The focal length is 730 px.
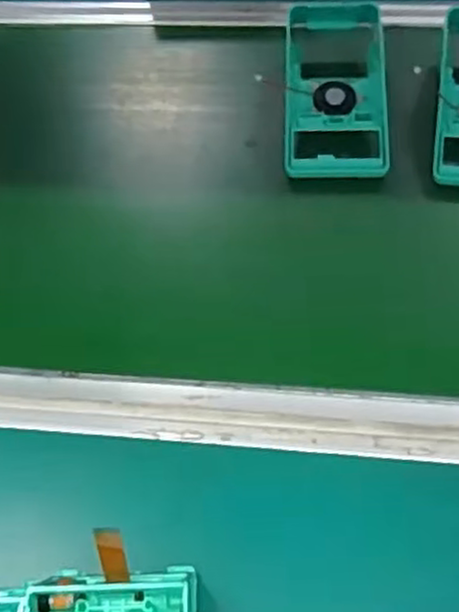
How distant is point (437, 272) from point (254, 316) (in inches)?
9.06

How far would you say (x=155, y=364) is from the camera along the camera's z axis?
0.892 metres

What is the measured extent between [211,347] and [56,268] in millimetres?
215

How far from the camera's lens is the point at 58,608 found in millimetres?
345

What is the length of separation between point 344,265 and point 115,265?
27.9 centimetres

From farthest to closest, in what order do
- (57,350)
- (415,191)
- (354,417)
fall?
(57,350), (415,191), (354,417)

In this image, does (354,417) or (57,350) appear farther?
(57,350)

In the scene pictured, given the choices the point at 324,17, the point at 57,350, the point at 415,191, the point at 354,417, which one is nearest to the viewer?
the point at 354,417

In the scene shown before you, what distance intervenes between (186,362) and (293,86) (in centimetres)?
41.5

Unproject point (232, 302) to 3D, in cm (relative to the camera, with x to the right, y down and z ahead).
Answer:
(0.4, -0.5, 90.7)

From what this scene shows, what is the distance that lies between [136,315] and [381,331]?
30.4cm

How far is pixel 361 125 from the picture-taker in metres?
0.569

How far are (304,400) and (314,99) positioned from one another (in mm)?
271

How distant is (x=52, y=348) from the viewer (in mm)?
836

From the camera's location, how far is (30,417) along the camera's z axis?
17.50 inches

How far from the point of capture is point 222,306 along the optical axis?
2.966 ft

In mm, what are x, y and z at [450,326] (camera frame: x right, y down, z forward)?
(269, 25, 879)

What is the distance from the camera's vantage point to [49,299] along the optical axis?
82.5 centimetres

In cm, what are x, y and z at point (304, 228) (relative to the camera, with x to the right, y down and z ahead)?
(9.3, -9.6, 88.9)

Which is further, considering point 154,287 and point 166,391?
point 154,287

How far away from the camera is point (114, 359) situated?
34.22 inches

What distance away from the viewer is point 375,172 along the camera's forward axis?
55.0cm

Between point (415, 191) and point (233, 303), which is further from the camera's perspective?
point (233, 303)
